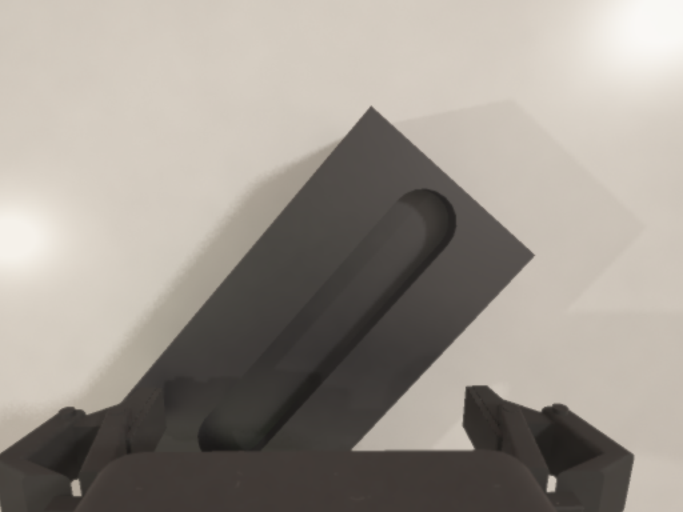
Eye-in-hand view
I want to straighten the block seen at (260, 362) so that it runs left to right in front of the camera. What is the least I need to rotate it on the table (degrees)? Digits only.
49
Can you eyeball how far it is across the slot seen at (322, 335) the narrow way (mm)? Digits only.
23
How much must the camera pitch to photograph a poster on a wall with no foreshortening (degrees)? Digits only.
82
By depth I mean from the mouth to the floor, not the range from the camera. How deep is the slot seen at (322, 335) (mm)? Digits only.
10
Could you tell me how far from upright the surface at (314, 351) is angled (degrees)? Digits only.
90
